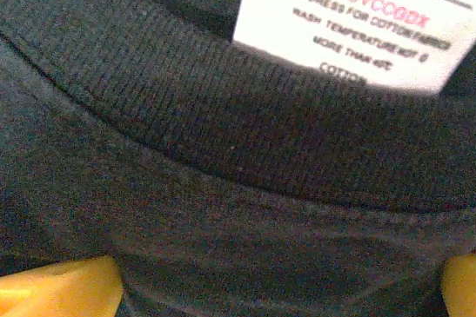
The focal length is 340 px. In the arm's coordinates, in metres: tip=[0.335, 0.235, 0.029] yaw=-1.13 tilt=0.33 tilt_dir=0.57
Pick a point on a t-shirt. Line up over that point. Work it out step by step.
T-shirt: at (270, 201)
Spot straight below the gripper: (280, 268)
Gap right in the image: about -0.001 m
Gap up in the image: about 0.026 m
Image right, in the arm's axes = (cos(yaw), sin(yaw)) = (cos(-1.13), sin(-1.13)) = (0.427, -0.904)
Image up, in the arm's axes = (-sin(yaw), cos(yaw)) = (0.904, 0.427)
Move = gap right * image right + gap up * image up = -0.001 * (0.427, -0.904) + 0.026 * (0.904, 0.427) = (0.023, 0.012) m
Goal = tip + move = (0.335, 0.235) + (0.023, 0.012) = (0.358, 0.247) m
Distance to move = sqrt(0.023^2 + 0.012^2) = 0.026 m
Already lined up (within 0.02 m)? 0.026 >= 0.02, so no
